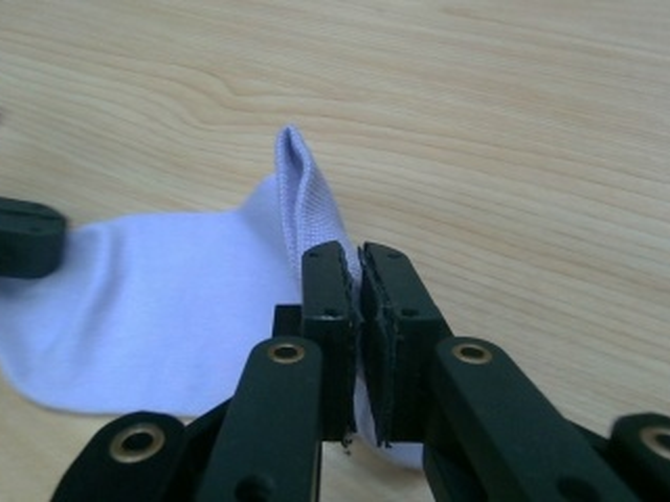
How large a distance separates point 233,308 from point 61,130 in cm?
15.8

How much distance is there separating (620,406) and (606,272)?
4.4 cm

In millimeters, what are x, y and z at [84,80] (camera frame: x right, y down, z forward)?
(-148, -101, 259)

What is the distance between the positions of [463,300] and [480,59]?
13.7 centimetres

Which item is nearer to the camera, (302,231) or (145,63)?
(302,231)

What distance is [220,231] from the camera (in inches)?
7.00

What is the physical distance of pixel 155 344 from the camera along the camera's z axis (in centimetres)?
15.1

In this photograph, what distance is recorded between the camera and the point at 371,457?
0.126m

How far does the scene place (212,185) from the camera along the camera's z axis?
0.196 m

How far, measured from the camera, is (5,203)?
0.162m

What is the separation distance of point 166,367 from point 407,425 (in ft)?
0.322

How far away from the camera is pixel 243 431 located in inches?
2.08

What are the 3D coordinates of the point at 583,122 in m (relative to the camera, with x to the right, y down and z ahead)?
(0.103, -0.054, 0.195)

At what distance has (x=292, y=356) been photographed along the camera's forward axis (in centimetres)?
7.0

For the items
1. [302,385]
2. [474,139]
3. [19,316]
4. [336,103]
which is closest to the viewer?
[302,385]

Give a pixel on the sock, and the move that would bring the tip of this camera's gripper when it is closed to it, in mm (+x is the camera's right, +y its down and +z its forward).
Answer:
[162, 304], offset (-65, 13, 47)

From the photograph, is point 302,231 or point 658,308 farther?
point 658,308

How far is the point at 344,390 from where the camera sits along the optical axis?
75 mm
